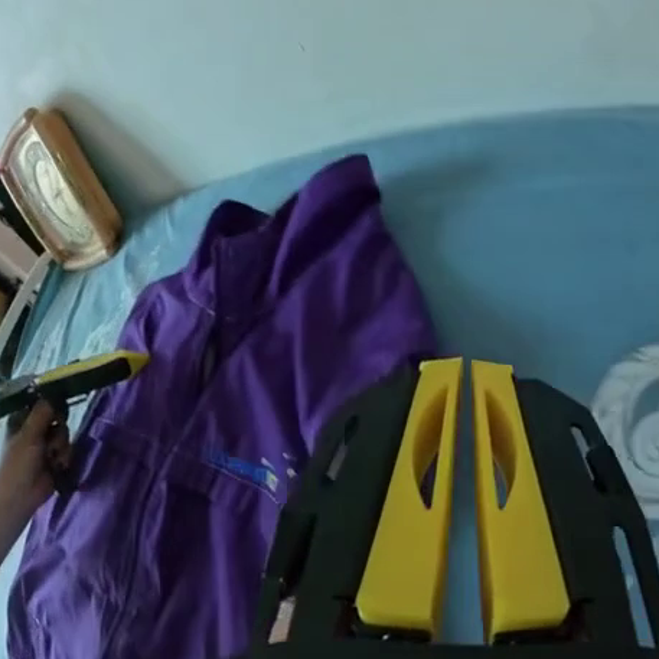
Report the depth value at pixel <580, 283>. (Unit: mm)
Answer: 245
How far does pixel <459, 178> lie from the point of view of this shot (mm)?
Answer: 369
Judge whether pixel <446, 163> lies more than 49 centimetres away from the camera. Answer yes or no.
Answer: no
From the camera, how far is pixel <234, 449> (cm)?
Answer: 34.0
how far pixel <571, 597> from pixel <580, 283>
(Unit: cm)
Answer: 25.4
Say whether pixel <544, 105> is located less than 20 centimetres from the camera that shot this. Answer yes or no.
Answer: no
